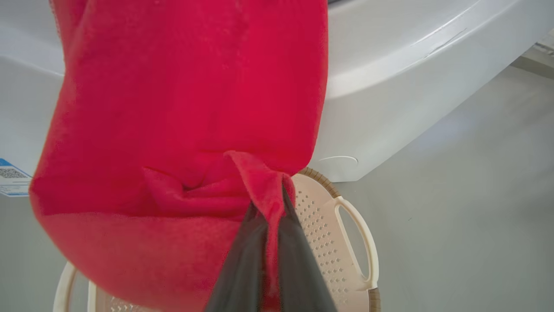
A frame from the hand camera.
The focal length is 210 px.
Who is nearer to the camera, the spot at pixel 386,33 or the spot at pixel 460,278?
Measured from the camera, the closer of the spot at pixel 386,33 and the spot at pixel 460,278 is the spot at pixel 386,33.
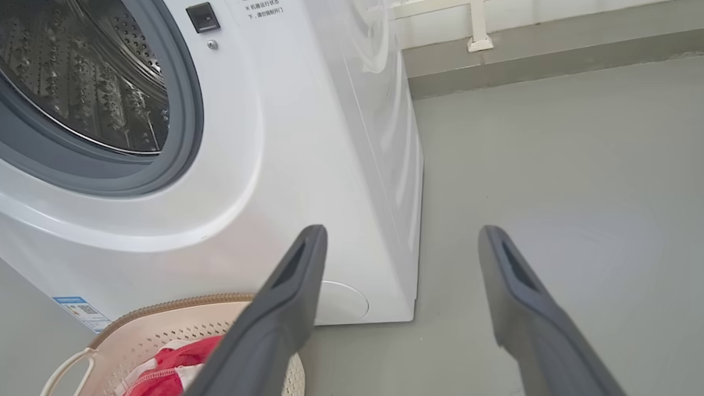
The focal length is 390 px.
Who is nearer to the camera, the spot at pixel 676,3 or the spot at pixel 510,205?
Measured from the camera, the closer of the spot at pixel 676,3 and the spot at pixel 510,205 is the spot at pixel 510,205.
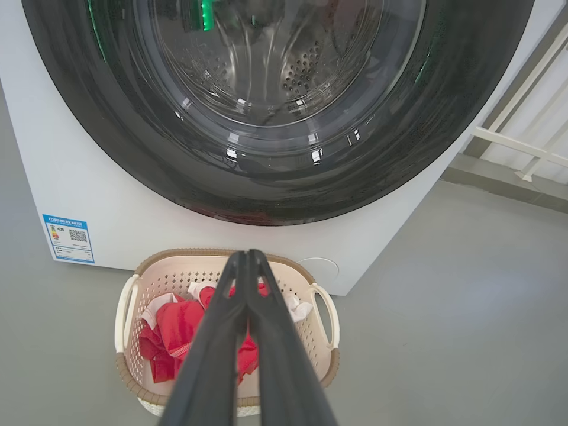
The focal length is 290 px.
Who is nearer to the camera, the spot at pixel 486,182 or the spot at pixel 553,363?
Measured from the camera, the closer of the spot at pixel 486,182 and the spot at pixel 553,363 is the spot at pixel 553,363.
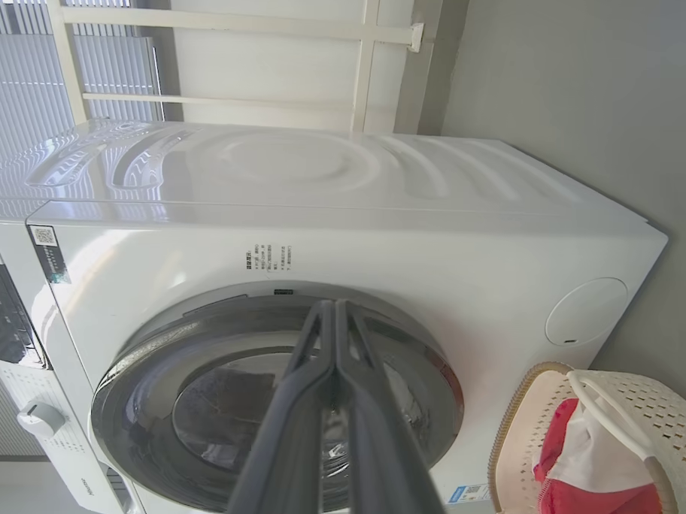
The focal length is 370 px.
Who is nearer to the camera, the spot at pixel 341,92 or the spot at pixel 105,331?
Measured from the camera, the closer of the spot at pixel 341,92 and the spot at pixel 105,331 is the spot at pixel 105,331.
